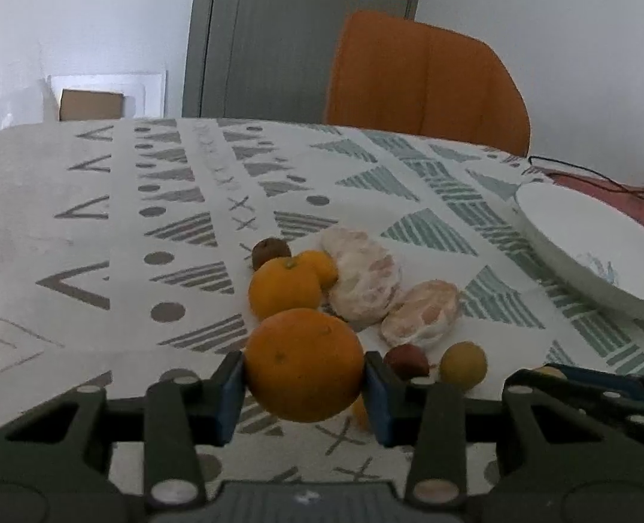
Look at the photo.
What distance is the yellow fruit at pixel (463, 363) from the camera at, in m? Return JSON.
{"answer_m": 0.21}
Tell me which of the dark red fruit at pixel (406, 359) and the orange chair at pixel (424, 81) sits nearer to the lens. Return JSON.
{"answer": "dark red fruit"}
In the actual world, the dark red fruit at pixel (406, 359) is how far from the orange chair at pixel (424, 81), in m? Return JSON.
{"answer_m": 0.77}
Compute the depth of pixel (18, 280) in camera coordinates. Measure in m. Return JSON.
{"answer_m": 0.21}
